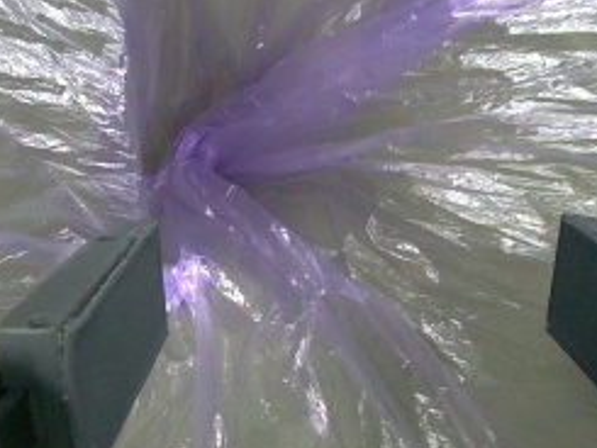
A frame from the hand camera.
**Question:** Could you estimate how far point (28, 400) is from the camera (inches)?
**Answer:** 2.6 inches

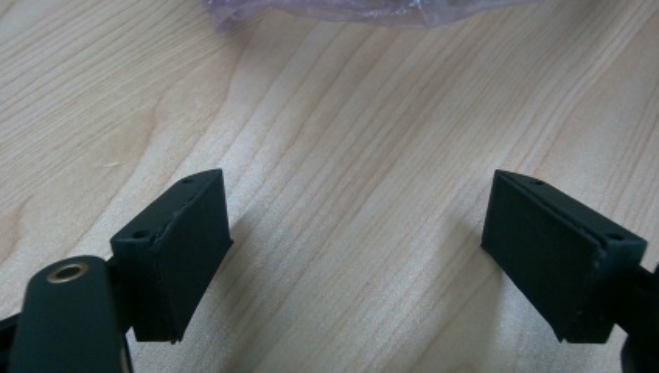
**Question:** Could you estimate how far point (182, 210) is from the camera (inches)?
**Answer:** 2.8 inches

